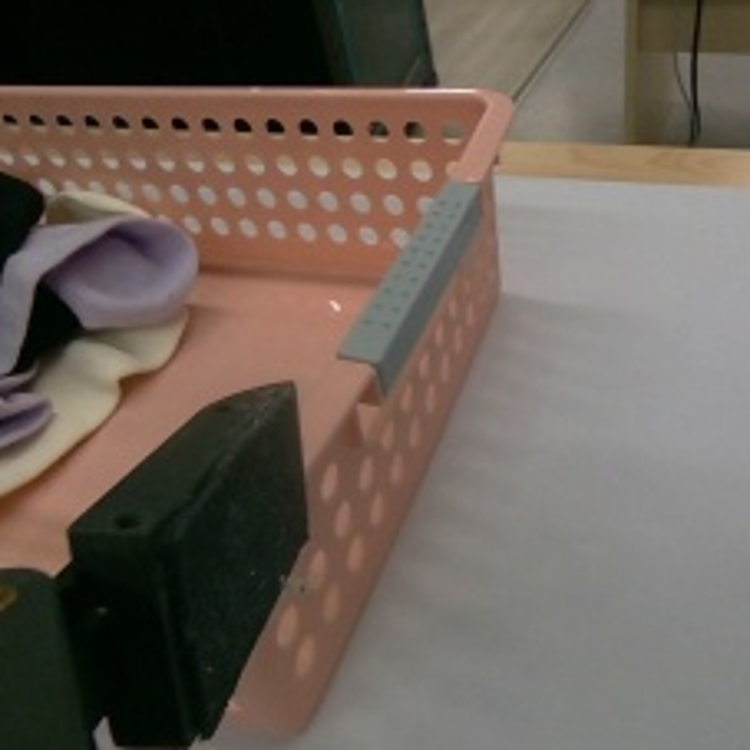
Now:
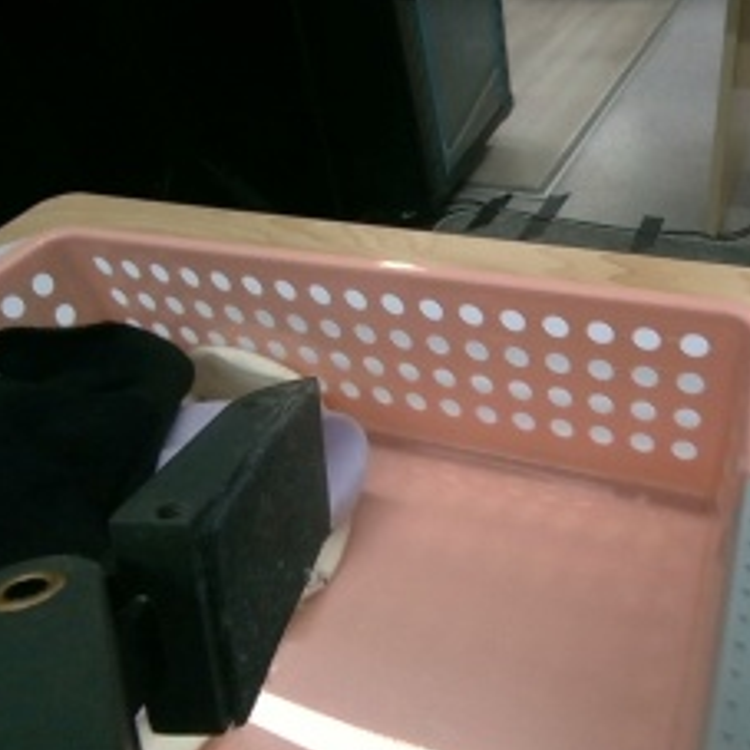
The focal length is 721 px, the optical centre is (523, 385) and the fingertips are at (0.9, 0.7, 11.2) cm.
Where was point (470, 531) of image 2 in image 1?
[289, 325]
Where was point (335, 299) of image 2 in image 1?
[165, 129]
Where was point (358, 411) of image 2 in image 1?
[202, 246]
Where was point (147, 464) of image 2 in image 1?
out of view
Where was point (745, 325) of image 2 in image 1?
[481, 103]
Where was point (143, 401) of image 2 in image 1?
out of view
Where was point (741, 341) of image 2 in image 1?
[483, 120]
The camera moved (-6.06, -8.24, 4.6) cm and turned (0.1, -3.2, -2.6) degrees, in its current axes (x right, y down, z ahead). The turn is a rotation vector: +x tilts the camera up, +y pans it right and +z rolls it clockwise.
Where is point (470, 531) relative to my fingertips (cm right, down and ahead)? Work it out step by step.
Same point in image 1: (289, 325)
Lens distortion: small
Without the rotation = (289, 325) rotated by (-0.1, 3.2, 2.6) degrees = (336, 318)
Disparity in y = 318 - 531 = -213 px
Pixels from centre = 318 - 385 = -67 px
Depth = (focal length × move down - pixels from centre × move ahead) / disparity = (721 × (-8.24) - (-67) × 4.6) / (-213) = (-5941.04 - (-308.2)) / (-213) = -5632.84 / (-213) = 26.4 cm
Right of the camera = (x - centre x) × depth / focal length = (470 - 523) × 26.4 / 721 = -1.9 cm
Down from the camera = (y - centre y) × depth / focal length = (531 - 385) × 26.4 / 721 = 5.3 cm
From the fingertips = (right, down, depth) - fingertips = (-1.9, 5.3, 26.4) - (0.9, 0.7, 11.2) = (-2.8, 4.6, 15.2) cm
Between the fingers? no
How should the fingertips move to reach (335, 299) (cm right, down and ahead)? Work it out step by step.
Same point in image 1: (165, 129)
Lens distortion: small
Without the rotation = (165, 129) rotated by (-0.1, 3.2, 2.6) degrees = (226, 122)
Disparity in y = 122 - 299 = -177 px
Pixels from centre = 122 - 385 = -263 px
Depth = (focal length × move down - pixels from centre × move ahead) / disparity = (721 × (-8.24) - (-263) × 4.6) / (-177) = (-5941.04 - (-1209.8)) / (-177) = -4731.24 / (-177) = 26.7 cm
Right of the camera = (x - centre x) × depth / focal length = (335 - 523) × 26.7 / 721 = -7.0 cm
Down from the camera = (y - centre y) × depth / focal length = (299 - 385) × 26.7 / 721 = -3.2 cm
From the fingertips = (right, down, depth) - fingertips = (-7.0, -3.2, 26.7) - (0.9, 0.7, 11.2) = (-7.9, -3.9, 15.5) cm
Between the fingers? no
